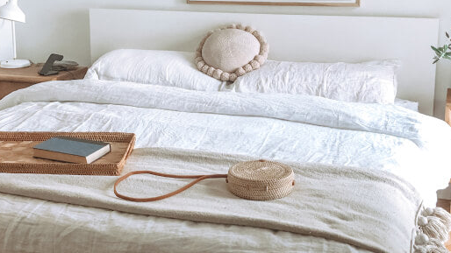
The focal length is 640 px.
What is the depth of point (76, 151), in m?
2.049
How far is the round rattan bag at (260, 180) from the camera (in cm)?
175.6
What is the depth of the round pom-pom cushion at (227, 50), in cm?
324.0
